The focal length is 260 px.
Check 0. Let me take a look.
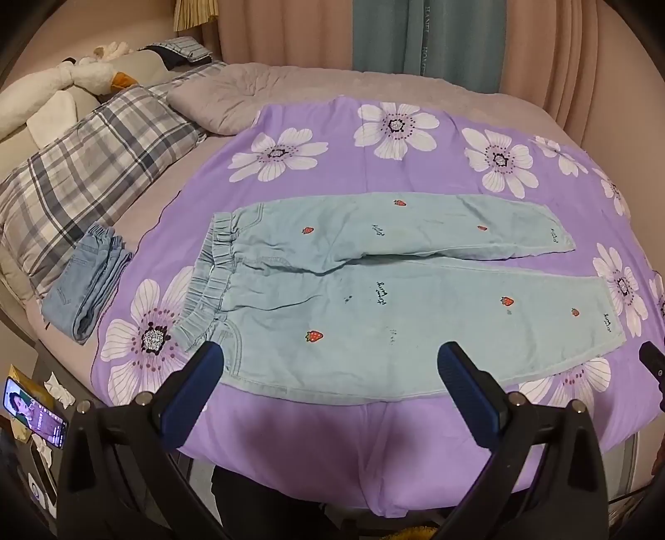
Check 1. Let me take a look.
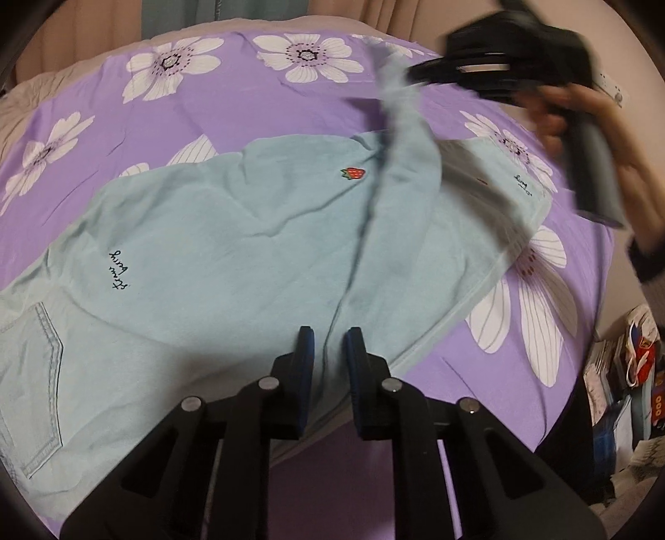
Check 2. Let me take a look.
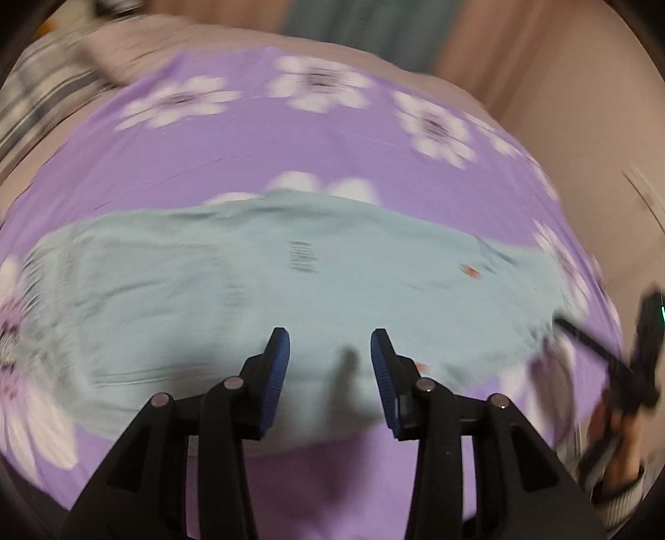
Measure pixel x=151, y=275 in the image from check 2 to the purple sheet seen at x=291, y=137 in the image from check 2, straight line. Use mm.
about 284 millimetres
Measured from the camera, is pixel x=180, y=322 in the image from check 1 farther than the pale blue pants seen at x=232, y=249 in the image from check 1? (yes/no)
no
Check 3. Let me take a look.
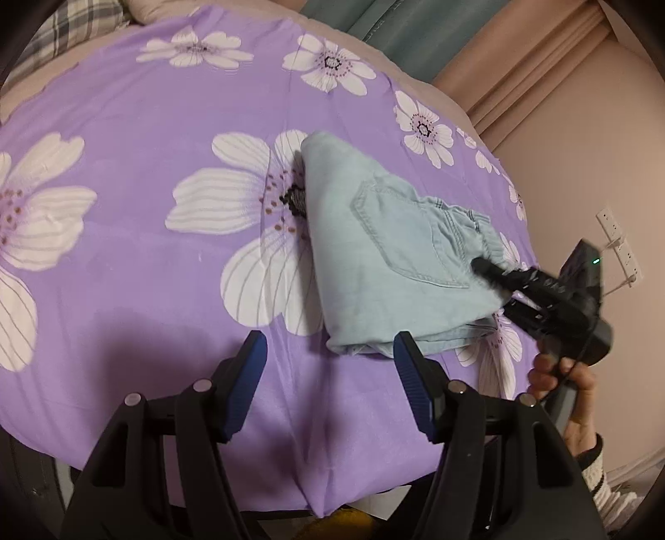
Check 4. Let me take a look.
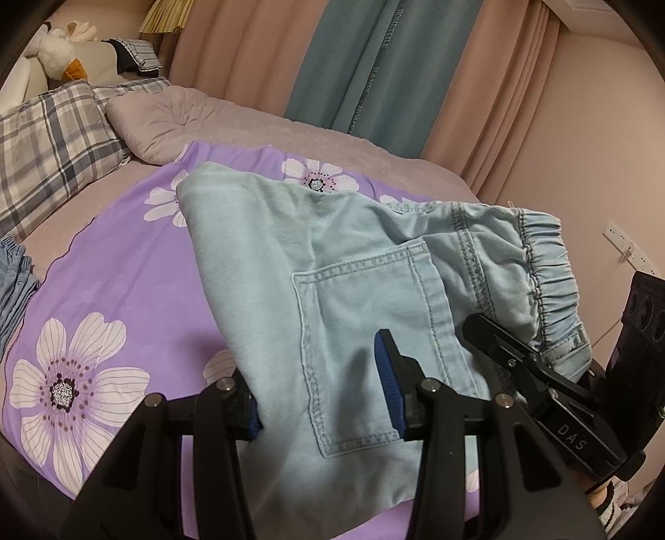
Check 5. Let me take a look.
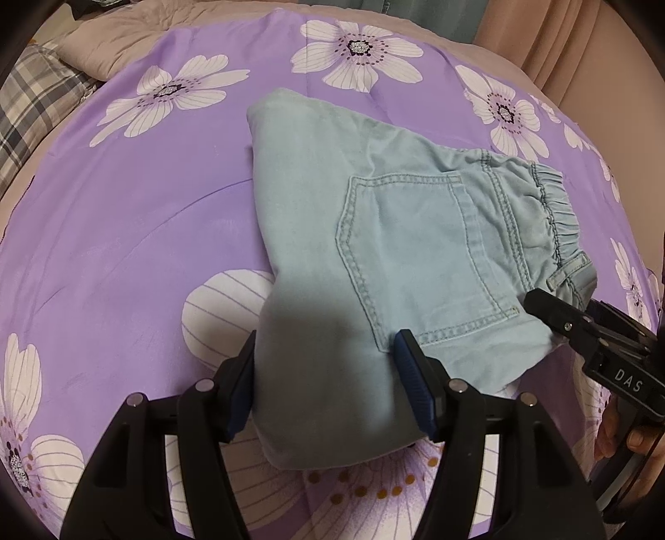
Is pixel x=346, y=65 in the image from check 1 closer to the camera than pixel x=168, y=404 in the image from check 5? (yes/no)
no
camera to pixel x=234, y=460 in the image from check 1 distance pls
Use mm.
about 45 millimetres
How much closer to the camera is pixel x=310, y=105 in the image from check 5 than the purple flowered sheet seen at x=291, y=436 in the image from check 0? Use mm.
75 millimetres
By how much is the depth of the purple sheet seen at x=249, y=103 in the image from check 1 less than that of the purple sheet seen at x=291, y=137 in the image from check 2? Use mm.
75 millimetres
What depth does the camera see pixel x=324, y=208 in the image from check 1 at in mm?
about 175 millimetres
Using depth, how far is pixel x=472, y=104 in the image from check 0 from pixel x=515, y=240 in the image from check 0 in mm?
about 788 millimetres
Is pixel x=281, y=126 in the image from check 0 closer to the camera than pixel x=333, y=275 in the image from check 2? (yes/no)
no
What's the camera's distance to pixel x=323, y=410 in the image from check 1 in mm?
about 108 millimetres
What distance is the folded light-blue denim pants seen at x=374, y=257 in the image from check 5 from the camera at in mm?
about 128 millimetres
